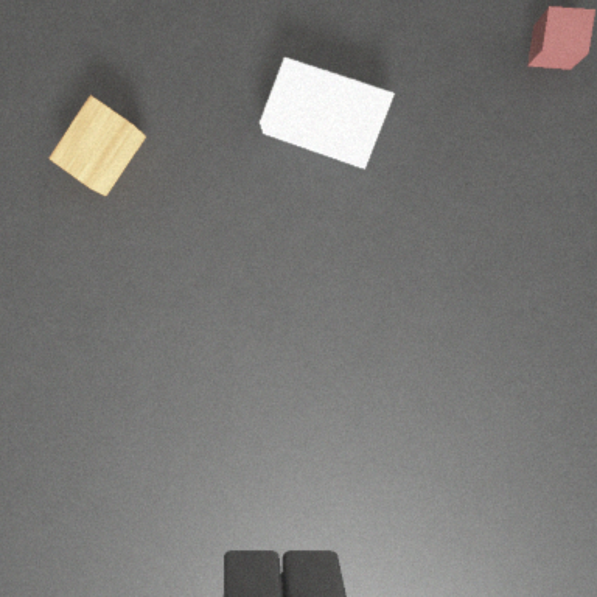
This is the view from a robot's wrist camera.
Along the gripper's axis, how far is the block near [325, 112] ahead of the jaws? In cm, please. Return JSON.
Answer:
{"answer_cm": 26.9}
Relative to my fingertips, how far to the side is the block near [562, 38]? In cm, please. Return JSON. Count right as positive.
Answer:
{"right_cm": 17.0}
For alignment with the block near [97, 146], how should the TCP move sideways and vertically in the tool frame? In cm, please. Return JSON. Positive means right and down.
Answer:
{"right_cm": -9.0, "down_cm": -4.6}
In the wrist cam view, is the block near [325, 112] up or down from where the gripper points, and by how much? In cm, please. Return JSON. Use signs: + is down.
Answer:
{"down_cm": -6.7}
